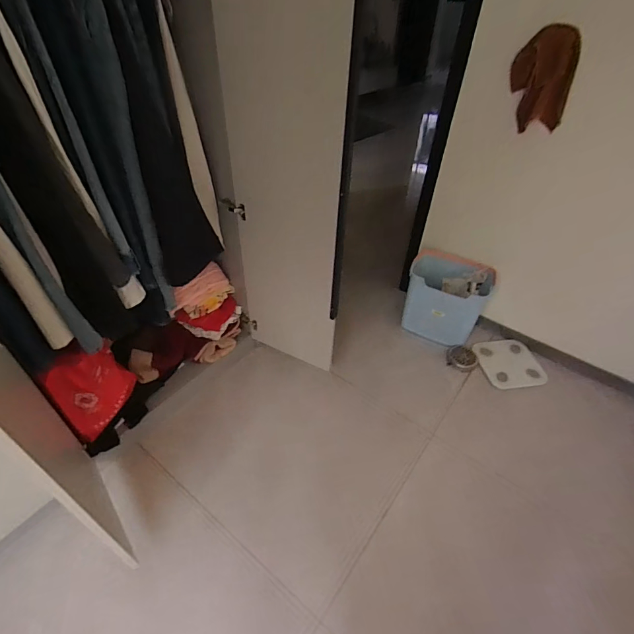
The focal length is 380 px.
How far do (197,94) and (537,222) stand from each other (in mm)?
1392

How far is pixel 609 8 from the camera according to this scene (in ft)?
3.489

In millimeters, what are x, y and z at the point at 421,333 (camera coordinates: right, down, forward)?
(509, 82, 1852)

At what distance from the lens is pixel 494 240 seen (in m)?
1.820

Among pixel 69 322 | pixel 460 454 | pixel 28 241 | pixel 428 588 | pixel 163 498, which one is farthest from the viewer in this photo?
pixel 460 454

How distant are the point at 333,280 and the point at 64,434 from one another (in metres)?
0.961

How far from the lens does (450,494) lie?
146.9 cm

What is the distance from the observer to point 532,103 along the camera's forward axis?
1381 mm

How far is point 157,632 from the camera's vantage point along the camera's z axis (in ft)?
3.517

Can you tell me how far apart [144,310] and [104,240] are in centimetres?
29.7

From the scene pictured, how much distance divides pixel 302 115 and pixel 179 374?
1.109 metres

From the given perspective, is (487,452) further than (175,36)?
Yes

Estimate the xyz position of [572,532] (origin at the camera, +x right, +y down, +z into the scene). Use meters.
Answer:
(0.869, 0.733, 1.286)

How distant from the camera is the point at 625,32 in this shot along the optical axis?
3.386 ft

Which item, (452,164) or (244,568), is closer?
(244,568)

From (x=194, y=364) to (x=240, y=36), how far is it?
46.60 inches

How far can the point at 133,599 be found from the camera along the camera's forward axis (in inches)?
43.99

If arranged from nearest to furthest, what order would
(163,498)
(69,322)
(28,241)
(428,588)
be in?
(28,241) < (69,322) < (428,588) < (163,498)

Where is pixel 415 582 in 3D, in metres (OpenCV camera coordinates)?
(0.306, 0.827, 1.180)

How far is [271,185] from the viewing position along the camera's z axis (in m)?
1.220

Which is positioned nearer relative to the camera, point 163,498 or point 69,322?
point 69,322

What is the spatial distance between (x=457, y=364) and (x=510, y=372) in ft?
0.873

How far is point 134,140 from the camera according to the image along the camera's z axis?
1.008m
